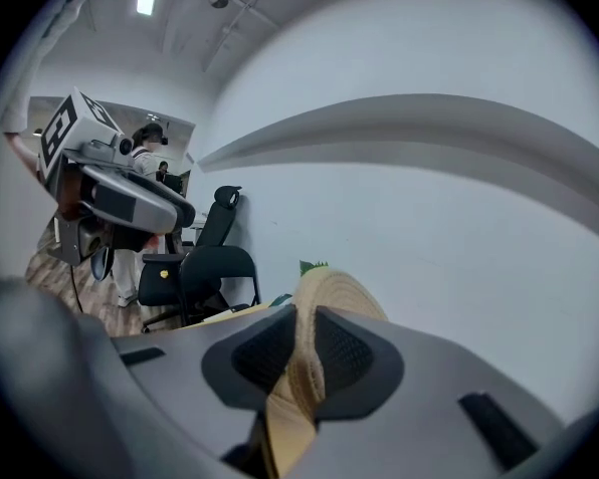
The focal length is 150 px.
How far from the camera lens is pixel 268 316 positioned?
0.092m

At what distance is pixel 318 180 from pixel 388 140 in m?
0.337

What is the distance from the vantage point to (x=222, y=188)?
1106 millimetres

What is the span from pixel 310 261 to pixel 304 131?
648 mm

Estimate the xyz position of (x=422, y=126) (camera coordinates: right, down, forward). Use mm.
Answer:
(413, -382, 344)

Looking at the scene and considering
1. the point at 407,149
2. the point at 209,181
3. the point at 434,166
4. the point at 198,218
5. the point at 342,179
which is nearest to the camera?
the point at 434,166

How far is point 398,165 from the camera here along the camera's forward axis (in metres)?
0.427

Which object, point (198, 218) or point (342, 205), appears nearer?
point (342, 205)

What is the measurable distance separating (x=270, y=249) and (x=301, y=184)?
1.353 ft

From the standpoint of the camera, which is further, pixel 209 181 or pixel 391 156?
pixel 209 181

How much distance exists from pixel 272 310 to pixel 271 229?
0.804m

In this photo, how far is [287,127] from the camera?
65.5 cm

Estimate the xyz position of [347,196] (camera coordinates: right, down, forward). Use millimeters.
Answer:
(187, -169, 563)

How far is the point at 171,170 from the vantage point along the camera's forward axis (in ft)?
14.268

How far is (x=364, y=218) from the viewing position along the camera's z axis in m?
0.518

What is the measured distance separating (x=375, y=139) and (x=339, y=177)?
0.684ft

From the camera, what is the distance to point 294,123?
0.601 meters

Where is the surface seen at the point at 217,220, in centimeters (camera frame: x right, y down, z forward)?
(-60.4, -13.7, 104.3)

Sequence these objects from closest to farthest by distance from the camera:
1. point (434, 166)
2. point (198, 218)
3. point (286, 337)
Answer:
point (286, 337), point (434, 166), point (198, 218)

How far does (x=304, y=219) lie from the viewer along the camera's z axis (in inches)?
28.16

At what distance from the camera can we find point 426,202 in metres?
0.375

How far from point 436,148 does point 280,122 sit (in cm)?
66.0

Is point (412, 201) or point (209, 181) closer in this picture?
point (412, 201)
